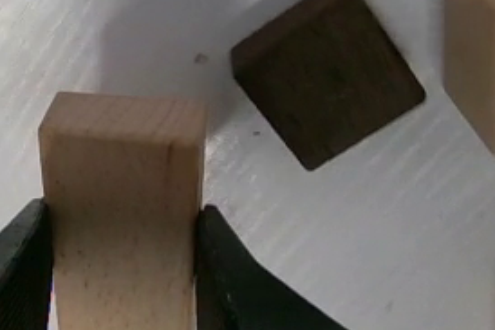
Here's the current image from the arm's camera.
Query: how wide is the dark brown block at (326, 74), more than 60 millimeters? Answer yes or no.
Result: no
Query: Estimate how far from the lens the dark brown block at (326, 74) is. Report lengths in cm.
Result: The camera is 14.6 centimeters from the dark brown block at (326, 74).
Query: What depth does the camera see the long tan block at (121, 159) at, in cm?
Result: It's 12.8 centimeters away.
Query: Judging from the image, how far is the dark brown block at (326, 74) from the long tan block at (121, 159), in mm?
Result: approx 48 millimeters
